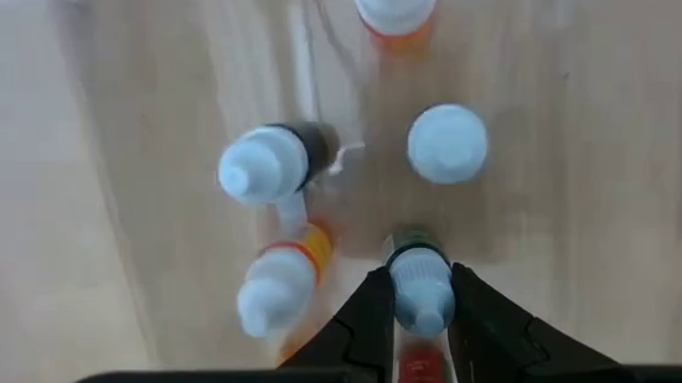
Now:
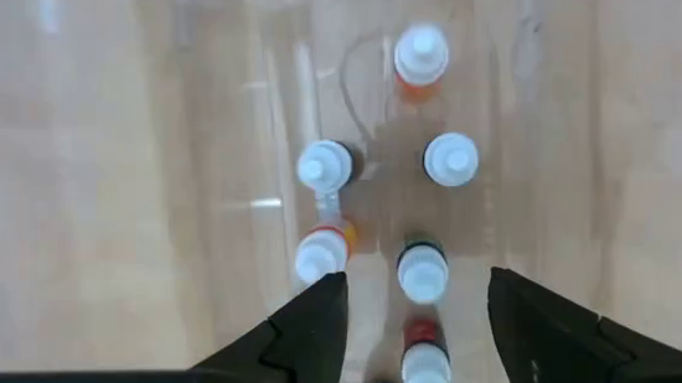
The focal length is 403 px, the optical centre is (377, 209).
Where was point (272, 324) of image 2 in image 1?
on the gripper
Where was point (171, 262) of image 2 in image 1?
[125, 283]
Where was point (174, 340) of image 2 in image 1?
hidden
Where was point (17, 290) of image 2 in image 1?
out of view
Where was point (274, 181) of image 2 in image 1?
hidden
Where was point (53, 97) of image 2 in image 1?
out of view
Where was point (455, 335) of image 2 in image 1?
hidden
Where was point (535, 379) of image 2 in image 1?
on the gripper
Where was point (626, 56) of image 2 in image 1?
out of view
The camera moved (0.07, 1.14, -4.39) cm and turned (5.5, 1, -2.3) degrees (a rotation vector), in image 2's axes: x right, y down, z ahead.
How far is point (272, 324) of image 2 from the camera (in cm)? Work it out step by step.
Match in image 1: it moves with the camera, so can't triangulate
Estimated depth: about 7.3 cm
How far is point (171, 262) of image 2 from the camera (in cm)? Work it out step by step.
Match in image 1: (125, 283)
Lens distortion: small
Corrected for the turn = (125, 283) rotated by (-5.5, -1, 2.3) degrees = (106, 314)
Disparity in x = 106 - 171 = -65 px
Pixels from centre = 106 - 377 = -271 px
Depth = (focal length * move right - pixels from centre * move ahead) / disparity = (403 * 0.07 - (-271) * (-4.39)) / (-65) = (28.21 - 1189.69) / (-65) = -1161.48 / (-65) = 17.9 cm
